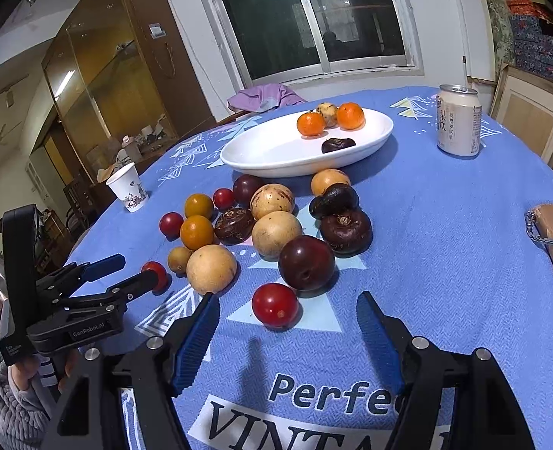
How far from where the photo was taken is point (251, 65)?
1348mm

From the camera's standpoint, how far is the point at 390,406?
0.089m

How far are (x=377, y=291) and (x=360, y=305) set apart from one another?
4.8 cm

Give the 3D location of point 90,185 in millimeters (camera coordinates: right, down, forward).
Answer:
(-1538, -338, 1486)

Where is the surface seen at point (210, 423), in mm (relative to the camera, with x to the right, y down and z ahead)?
(-45, 126, 108)

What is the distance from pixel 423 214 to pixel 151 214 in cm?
40.2

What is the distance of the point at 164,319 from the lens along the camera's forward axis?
19.1cm

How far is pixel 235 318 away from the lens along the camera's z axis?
171mm

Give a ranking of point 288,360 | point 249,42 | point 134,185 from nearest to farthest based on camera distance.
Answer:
1. point 288,360
2. point 134,185
3. point 249,42

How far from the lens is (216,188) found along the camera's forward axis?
357 millimetres

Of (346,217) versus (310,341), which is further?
(346,217)

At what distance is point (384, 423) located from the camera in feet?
0.271

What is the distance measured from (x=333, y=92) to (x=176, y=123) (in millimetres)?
928

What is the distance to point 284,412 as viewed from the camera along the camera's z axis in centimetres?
10.6

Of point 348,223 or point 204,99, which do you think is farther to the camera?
point 204,99

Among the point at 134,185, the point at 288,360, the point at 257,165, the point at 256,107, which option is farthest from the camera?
the point at 256,107

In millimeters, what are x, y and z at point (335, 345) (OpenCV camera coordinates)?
(36, 74, 131)

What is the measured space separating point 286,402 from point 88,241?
514 millimetres

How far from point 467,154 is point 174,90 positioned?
1.420 meters

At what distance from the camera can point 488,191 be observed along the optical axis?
174mm

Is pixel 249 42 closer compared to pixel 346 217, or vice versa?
pixel 346 217

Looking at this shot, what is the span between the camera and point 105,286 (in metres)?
0.261

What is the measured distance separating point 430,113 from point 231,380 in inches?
20.19
